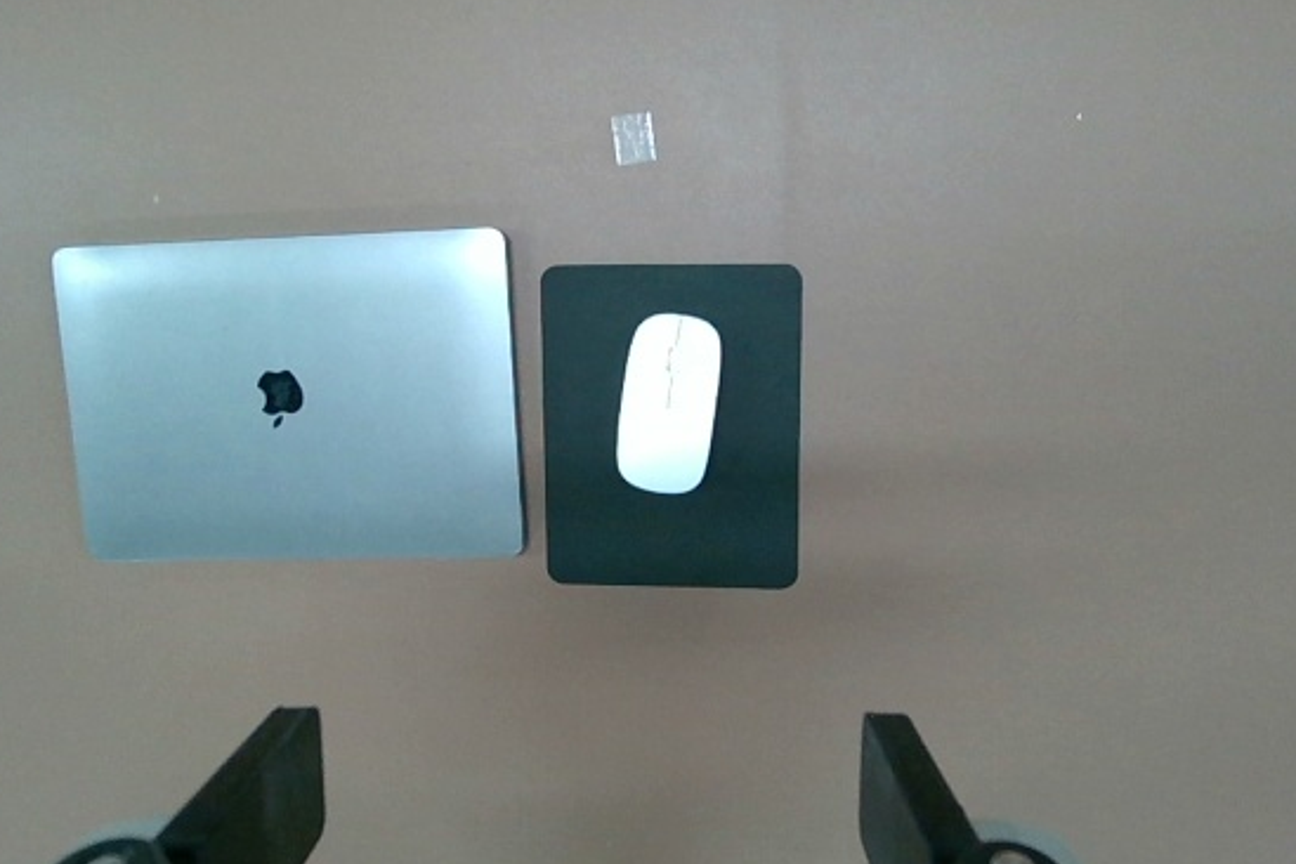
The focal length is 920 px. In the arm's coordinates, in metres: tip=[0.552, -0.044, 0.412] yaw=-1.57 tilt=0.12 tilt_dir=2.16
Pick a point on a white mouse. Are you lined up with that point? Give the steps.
White mouse: pixel (669, 407)
Where the gripper would land: (701, 385)
Gap right in the image ≈ -0.020 m
Gap up in the image ≈ -0.013 m
Image right, in the arm's axes = (cos(yaw), sin(yaw)) = (cos(-1.57), sin(-1.57)) = (0.001, -1.000)
Image up, in the arm's axes = (-sin(yaw), cos(yaw)) = (1.000, 0.001)
Move = gap right × image right + gap up × image up = -0.020 × (0.001, -1.000) + (-0.013) × (1.000, 0.001) = (-0.013, 0.020) m
New position = tip + move = (0.552, -0.044) + (-0.013, 0.020) = (0.539, -0.024) m
Length of the move = √((-0.013)² + 0.020²) = 0.024 m
Lined up (within 0.02 m)? 0.024 ≥ 0.02, so no
